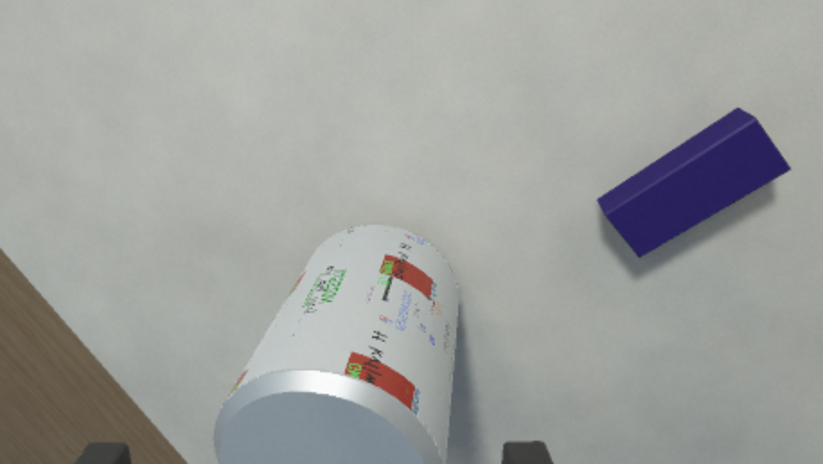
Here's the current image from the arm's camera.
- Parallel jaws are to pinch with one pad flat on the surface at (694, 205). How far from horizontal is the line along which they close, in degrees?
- 90 degrees.
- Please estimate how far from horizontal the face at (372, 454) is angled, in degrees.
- 0 degrees.
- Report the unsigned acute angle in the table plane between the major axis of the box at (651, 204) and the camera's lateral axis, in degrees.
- 41 degrees.
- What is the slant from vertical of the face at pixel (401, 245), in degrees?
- 0 degrees.
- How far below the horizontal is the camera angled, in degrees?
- 64 degrees.
